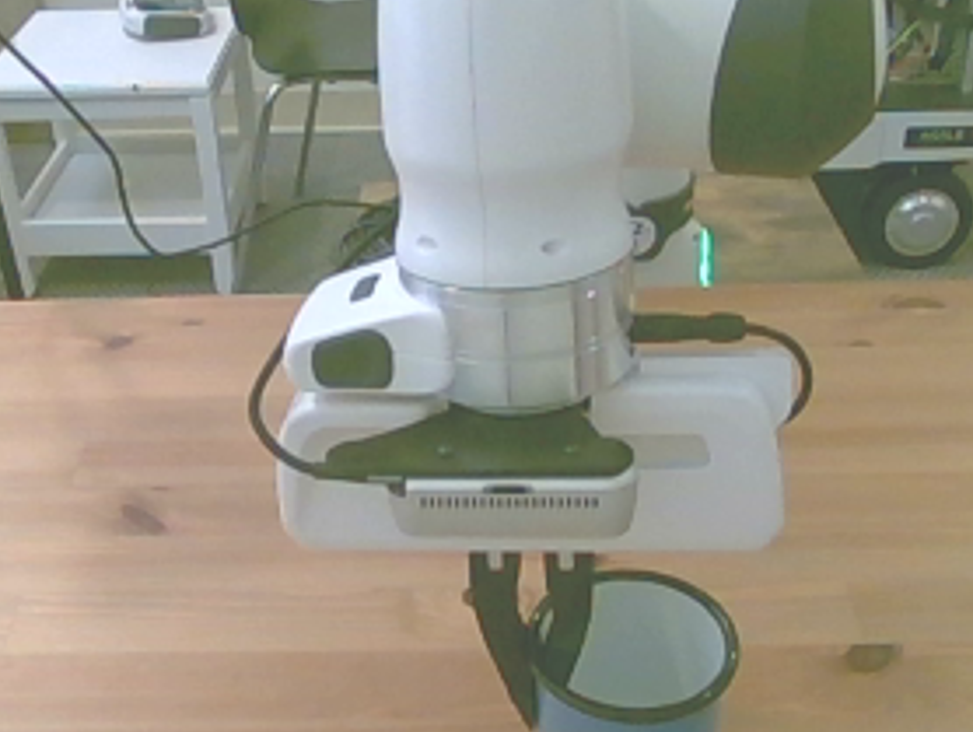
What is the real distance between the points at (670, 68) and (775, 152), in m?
0.051
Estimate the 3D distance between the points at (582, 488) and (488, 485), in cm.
3.7
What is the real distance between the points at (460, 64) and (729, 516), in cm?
20.6
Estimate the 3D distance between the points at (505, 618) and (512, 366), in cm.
13.8
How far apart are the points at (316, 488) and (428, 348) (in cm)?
9.2
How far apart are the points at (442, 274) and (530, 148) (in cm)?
5.6
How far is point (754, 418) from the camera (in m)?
0.507
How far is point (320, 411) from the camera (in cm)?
52.4
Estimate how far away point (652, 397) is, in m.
0.509
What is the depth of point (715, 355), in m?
0.513
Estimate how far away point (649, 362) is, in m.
0.518
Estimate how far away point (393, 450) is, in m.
0.540
